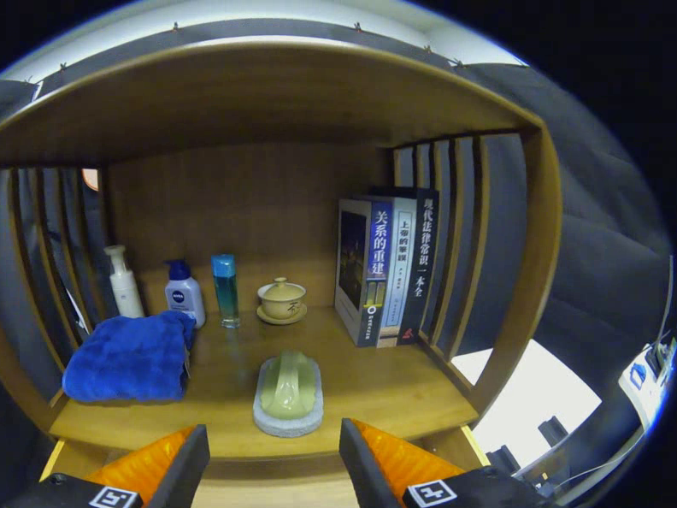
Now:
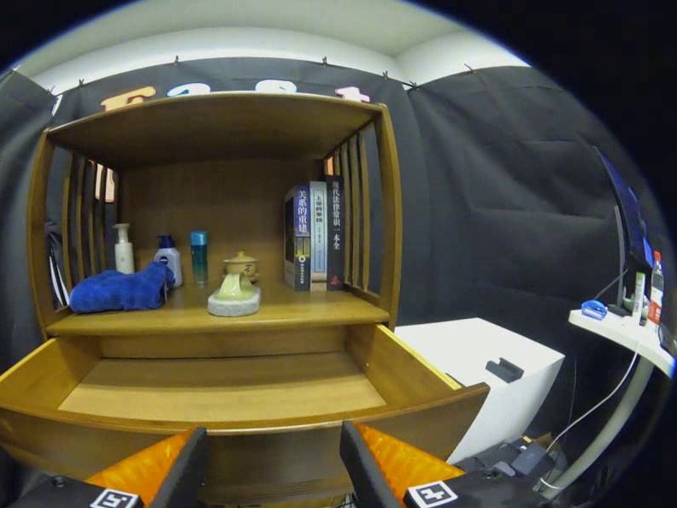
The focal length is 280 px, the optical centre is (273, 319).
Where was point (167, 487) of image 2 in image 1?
on the gripper
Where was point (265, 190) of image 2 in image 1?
[312, 190]
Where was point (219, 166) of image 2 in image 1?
[246, 153]
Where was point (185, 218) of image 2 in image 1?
[201, 228]
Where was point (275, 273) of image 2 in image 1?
[324, 300]
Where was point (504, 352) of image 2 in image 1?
[551, 402]
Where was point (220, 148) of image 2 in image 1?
[248, 130]
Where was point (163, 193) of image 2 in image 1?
[168, 195]
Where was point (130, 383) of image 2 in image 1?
hidden
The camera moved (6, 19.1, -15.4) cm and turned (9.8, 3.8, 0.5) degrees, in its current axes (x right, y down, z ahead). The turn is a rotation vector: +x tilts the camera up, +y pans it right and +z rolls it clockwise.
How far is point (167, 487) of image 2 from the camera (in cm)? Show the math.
In image 1: it moves with the camera, so can't triangulate
Depth ≈ 8.1 cm
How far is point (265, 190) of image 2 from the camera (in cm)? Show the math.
In image 1: (312, 190)
Lens distortion: too large to triangulate
Depth ≈ 65.2 cm
